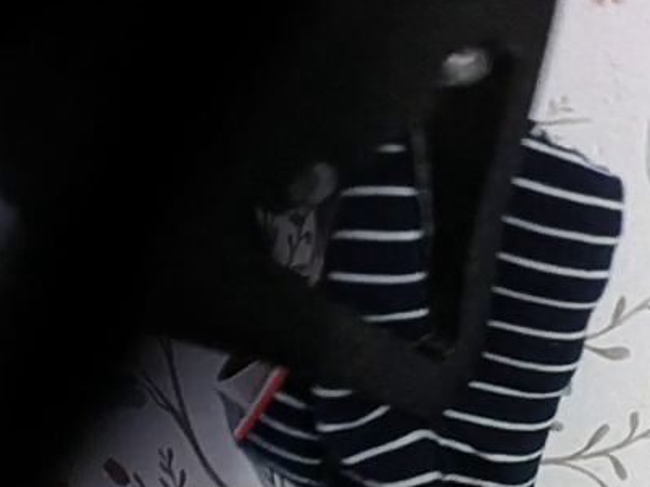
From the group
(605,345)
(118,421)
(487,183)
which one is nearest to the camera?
(487,183)

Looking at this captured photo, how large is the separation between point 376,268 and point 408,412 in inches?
0.95

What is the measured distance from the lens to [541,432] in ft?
0.31

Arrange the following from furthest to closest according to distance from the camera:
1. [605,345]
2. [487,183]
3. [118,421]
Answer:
[118,421]
[605,345]
[487,183]

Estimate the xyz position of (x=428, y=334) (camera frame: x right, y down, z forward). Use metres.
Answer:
(0.016, 0.014, 0.084)

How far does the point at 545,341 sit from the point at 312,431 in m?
0.05

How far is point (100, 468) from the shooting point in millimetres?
145

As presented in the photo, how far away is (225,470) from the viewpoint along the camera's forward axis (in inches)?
5.30

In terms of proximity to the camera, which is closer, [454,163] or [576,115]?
[454,163]

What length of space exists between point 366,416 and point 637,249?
0.255 ft

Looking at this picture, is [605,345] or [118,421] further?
[118,421]

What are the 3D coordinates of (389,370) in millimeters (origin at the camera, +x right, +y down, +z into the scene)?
(9, 18, 75)

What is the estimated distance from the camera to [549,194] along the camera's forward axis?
0.09 m

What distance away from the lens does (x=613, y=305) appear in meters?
0.12

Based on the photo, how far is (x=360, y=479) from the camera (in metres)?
0.08

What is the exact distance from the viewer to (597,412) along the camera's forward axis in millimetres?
112

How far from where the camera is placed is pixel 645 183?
0.12 meters

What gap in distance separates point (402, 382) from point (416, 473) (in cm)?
1.7

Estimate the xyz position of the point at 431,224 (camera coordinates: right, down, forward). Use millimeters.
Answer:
(16, -3, 80)

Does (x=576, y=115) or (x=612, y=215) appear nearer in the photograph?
(x=612, y=215)

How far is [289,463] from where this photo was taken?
11.5 centimetres
